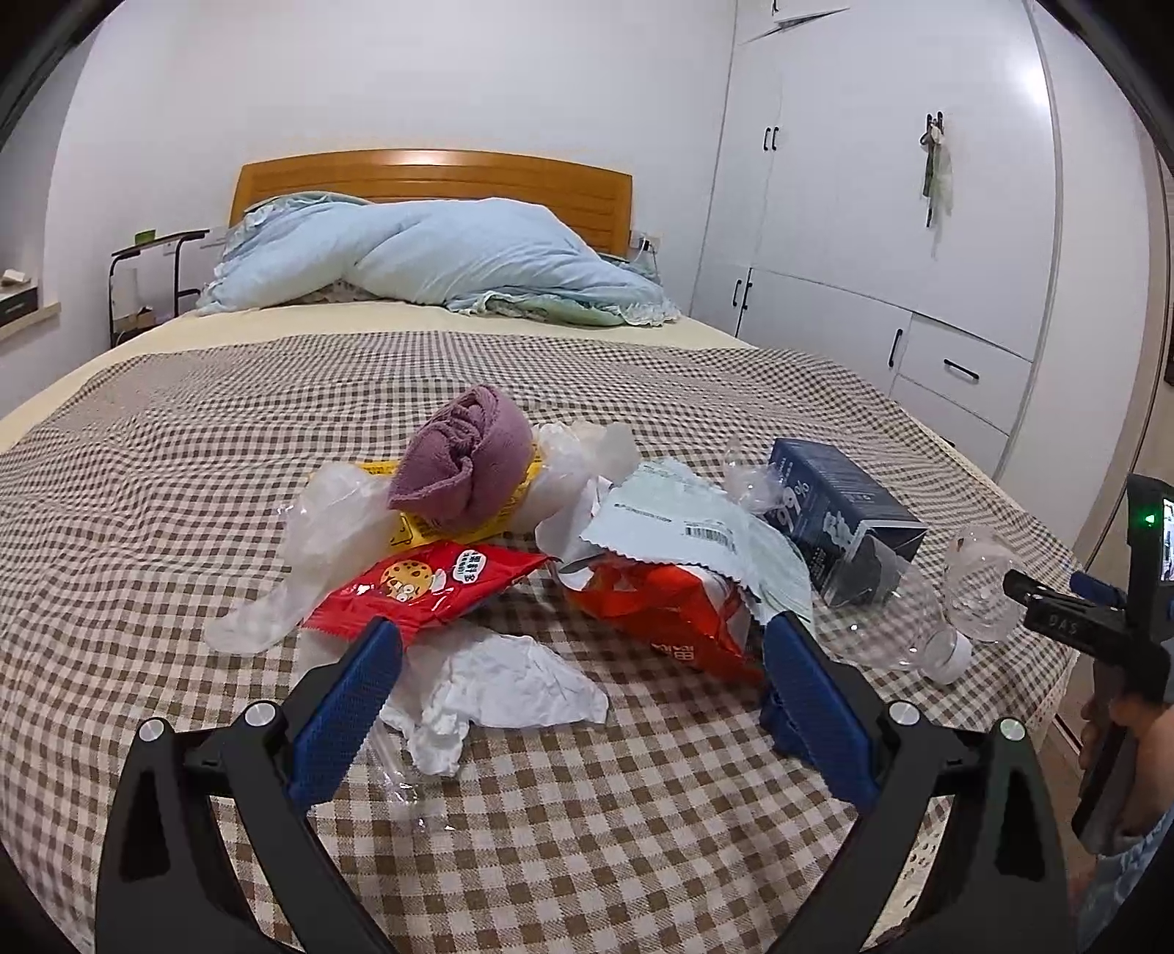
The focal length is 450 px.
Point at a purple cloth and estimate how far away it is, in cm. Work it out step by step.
Position in the image: (462, 465)
Edge pixels: (418, 431), (513, 491)
Size in the image = √((513 − 418)² + (491 − 431)²) = 112 px
Actual size ≈ 5.7 cm
Distance = focal length × actual size / size in the image = 450 × 5.7 / 112 = 22.9 cm
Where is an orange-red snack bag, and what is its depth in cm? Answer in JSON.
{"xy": [430, 584], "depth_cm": 17.1}
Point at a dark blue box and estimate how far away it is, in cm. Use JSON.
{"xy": [833, 505], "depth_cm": 25.9}
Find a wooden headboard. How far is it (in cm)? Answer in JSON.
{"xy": [593, 200], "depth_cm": 171.4}
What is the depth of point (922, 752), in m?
0.050
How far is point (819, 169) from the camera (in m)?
1.210
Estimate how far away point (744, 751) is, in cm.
15.5
